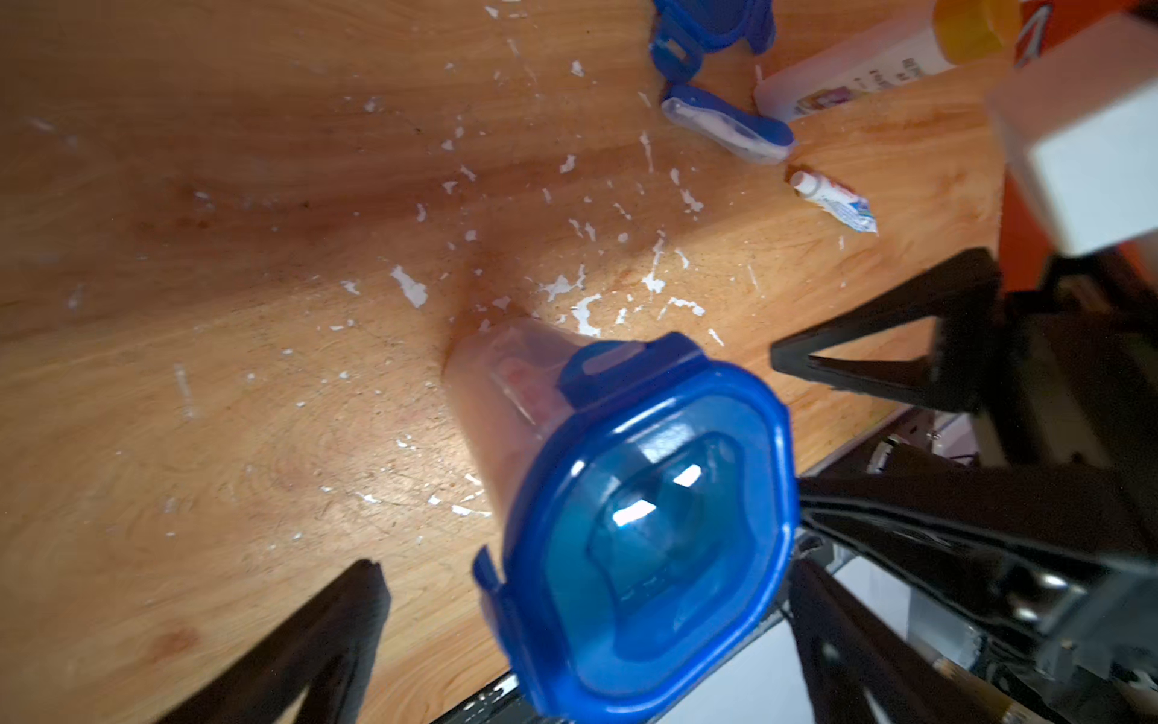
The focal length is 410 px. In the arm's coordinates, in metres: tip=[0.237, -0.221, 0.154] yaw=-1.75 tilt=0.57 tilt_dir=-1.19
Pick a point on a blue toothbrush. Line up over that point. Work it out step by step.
Blue toothbrush: pixel (727, 125)
Going straight down, the gripper lands at: (461, 409)
Gap right in the image: about 0.162 m
Gap up in the image: about 0.149 m
Image right, in the arm's axes = (cos(yaw), sin(yaw)) = (cos(-1.75), sin(-1.75)) = (-0.178, -0.984)
Image up, in the arm's axes = (-sin(yaw), cos(yaw)) = (0.984, -0.178)
Move = gap right * image right + gap up * image up = 0.162 * (-0.178, -0.984) + 0.149 * (0.984, -0.178) = (0.118, -0.186) m
New position = tip + move = (0.237, -0.221) + (0.118, -0.186) = (0.355, -0.407) m
Distance to move = sqrt(0.118^2 + (-0.186)^2) = 0.220 m
Lined up already (within 0.02 m)? 0.220 >= 0.02, so no
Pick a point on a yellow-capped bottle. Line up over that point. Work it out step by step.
Yellow-capped bottle: pixel (877, 63)
Going straight down, the gripper lands at: (461, 409)
Gap right in the image: about 0.199 m
Gap up in the image: about 0.165 m
Image right, in the arm's axes = (cos(yaw), sin(yaw)) = (cos(-1.75), sin(-1.75)) = (-0.178, -0.984)
Image up, in the arm's axes = (-sin(yaw), cos(yaw)) = (0.984, -0.178)
Move = gap right * image right + gap up * image up = 0.199 * (-0.178, -0.984) + 0.165 * (0.984, -0.178) = (0.127, -0.225) m
New position = tip + move = (0.237, -0.221) + (0.127, -0.225) = (0.364, -0.446) m
Distance to move = sqrt(0.127^2 + (-0.225)^2) = 0.258 m
Lined up already (within 0.02 m)? 0.258 >= 0.02, so no
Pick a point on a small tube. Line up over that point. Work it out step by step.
Small tube: pixel (834, 201)
Going straight down, the gripper lands at: (461, 409)
Gap right in the image: about 0.273 m
Gap up in the image: about 0.115 m
Image right, in the arm's axes = (cos(yaw), sin(yaw)) = (cos(-1.75), sin(-1.75)) = (-0.178, -0.984)
Image up, in the arm's axes = (-sin(yaw), cos(yaw)) = (0.984, -0.178)
Move = gap right * image right + gap up * image up = 0.273 * (-0.178, -0.984) + 0.115 * (0.984, -0.178) = (0.065, -0.289) m
New position = tip + move = (0.237, -0.221) + (0.065, -0.289) = (0.302, -0.510) m
Distance to move = sqrt(0.065^2 + (-0.289)^2) = 0.296 m
Lined up already (within 0.02 m)? 0.296 >= 0.02, so no
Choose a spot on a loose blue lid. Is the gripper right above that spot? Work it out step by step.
Loose blue lid: pixel (707, 25)
Going straight down, the gripper lands at: (461, 409)
Gap right in the image: about 0.148 m
Gap up in the image: about 0.200 m
Image right, in the arm's axes = (cos(yaw), sin(yaw)) = (cos(-1.75), sin(-1.75)) = (-0.178, -0.984)
Image up, in the arm's axes = (-sin(yaw), cos(yaw)) = (0.984, -0.178)
Move = gap right * image right + gap up * image up = 0.148 * (-0.178, -0.984) + 0.200 * (0.984, -0.178) = (0.170, -0.181) m
New position = tip + move = (0.237, -0.221) + (0.170, -0.181) = (0.407, -0.402) m
Distance to move = sqrt(0.170^2 + (-0.181)^2) = 0.248 m
Lined up (within 0.02 m)? 0.248 >= 0.02, so no
